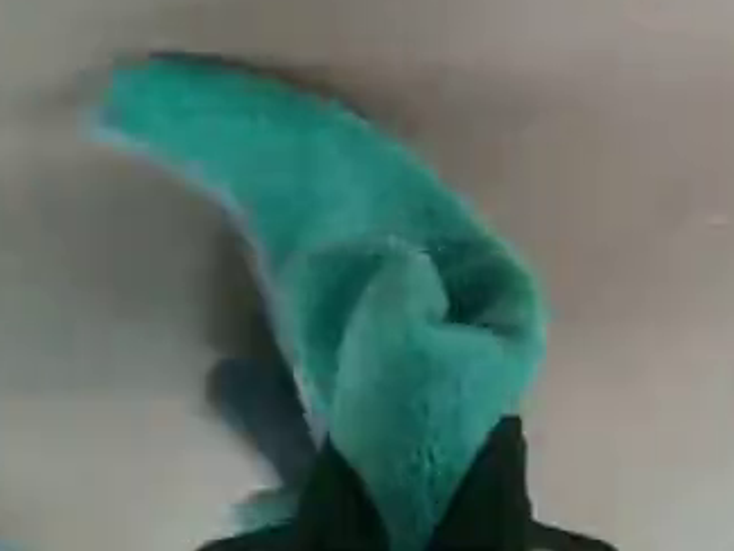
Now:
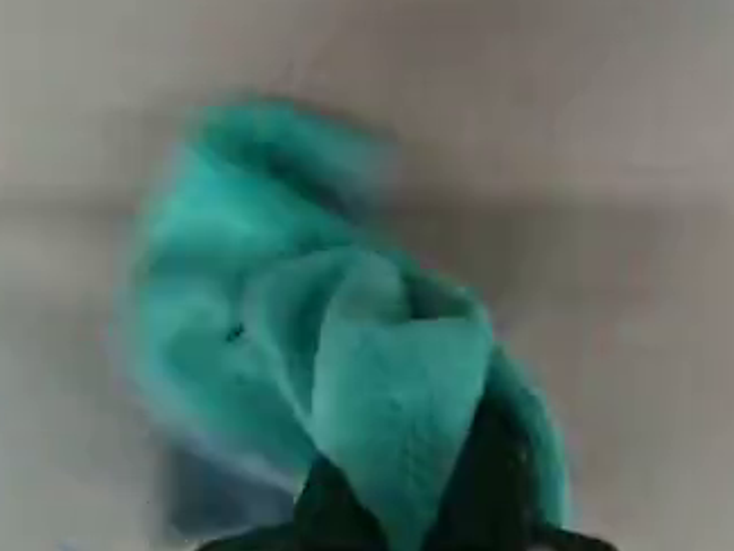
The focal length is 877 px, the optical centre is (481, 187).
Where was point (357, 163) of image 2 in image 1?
[267, 73]
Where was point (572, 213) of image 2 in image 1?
[441, 98]
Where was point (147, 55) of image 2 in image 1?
out of view
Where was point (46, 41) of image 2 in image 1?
out of view
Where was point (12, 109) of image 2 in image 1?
out of view
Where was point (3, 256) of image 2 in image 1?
out of view
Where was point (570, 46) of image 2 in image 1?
out of view
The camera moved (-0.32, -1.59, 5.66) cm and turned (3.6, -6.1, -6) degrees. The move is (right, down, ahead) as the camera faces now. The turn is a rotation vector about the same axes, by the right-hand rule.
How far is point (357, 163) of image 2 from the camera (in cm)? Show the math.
Same point in image 1: (267, 73)
Lens distortion: small
Corrected for the turn = (267, 73) rotated by (-3.6, 6.1, 6) degrees = (375, 114)
Parallax in y = 114 - 163 = -49 px
Pixels from centre = 114 - 187 = -73 px
Depth = (focal length · move down - pixels from centre · move ahead) / parallax = (877 · (-1.59) - (-73) · 5.66) / (-49) = (-1394.43 - (-413.18)) / (-49) = -981.25 / (-49) = 20.0 cm
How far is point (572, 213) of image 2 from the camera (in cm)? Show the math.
Same point in image 1: (441, 98)
Lens distortion: small
Corrected for the turn = (441, 98) rotated by (-3.6, 6.1, 6) degrees = (541, 154)
Parallax in y = 154 - 213 = -59 px
Pixels from centre = 154 - 187 = -33 px
Depth = (focal length · move down - pixels from centre · move ahead) / parallax = (877 · (-1.59) - (-33) · 5.66) / (-59) = (-1394.43 - (-186.78)) / (-59) = -1207.65 / (-59) = 20.5 cm
